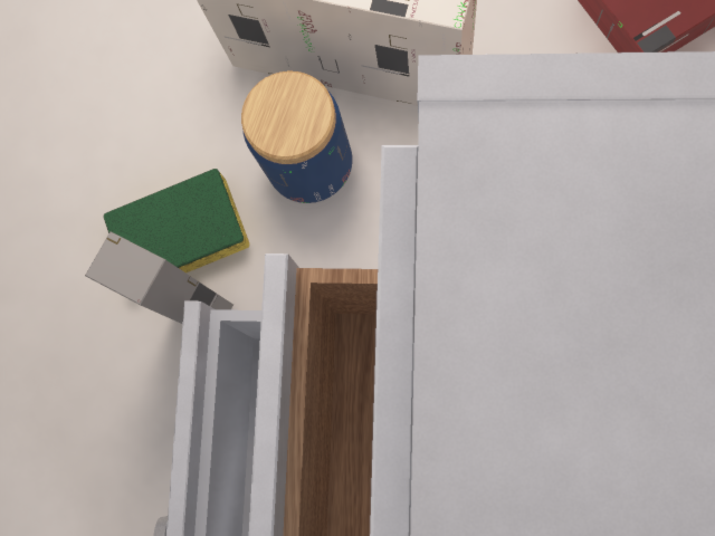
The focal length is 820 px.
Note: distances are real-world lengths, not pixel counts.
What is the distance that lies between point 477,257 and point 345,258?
51.2 centimetres

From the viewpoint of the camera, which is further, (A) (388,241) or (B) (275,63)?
(B) (275,63)

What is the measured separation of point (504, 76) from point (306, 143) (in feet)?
1.346

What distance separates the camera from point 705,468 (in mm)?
212

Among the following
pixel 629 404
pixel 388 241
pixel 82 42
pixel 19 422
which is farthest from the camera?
pixel 82 42

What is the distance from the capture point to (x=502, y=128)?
23.6 cm

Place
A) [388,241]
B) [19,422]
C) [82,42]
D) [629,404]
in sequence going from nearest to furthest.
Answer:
[629,404] → [388,241] → [19,422] → [82,42]

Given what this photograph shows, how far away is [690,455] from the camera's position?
0.213 meters

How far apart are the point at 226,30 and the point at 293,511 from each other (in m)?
0.452

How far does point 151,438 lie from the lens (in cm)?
72.2

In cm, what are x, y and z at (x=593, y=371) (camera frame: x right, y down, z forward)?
(6.3, 2.8, 21.9)

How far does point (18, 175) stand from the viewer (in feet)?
2.580

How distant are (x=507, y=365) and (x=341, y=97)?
22.94 inches

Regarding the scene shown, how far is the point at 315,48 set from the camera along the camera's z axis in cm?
69.8

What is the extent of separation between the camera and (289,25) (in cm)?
66.7

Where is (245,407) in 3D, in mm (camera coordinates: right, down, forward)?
(-94, 116, 683)

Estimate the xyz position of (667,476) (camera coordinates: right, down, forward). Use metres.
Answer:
(0.081, 0.054, 0.212)

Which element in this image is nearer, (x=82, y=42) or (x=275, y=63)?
(x=275, y=63)

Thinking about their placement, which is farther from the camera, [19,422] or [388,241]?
[19,422]

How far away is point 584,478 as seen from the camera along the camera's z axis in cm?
21.4

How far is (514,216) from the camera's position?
0.230 metres

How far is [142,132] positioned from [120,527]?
363 mm

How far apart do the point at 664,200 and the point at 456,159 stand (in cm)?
5.9
